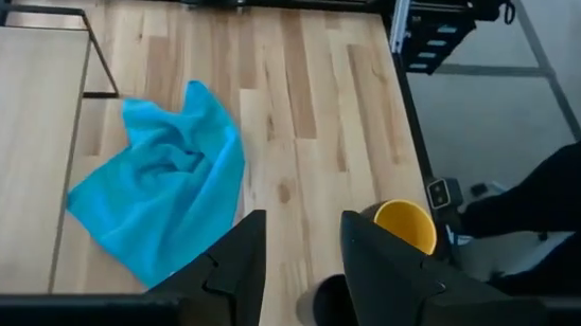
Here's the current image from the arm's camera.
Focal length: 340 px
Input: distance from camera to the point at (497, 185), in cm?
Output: 177.4 centimeters
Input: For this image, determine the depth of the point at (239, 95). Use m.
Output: 0.621 meters
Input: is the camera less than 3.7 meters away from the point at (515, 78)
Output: Yes
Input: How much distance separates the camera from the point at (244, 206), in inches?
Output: 21.3 inches
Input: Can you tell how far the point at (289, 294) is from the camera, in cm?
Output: 51.6 centimeters
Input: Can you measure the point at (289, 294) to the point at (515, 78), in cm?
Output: 223.4 centimeters
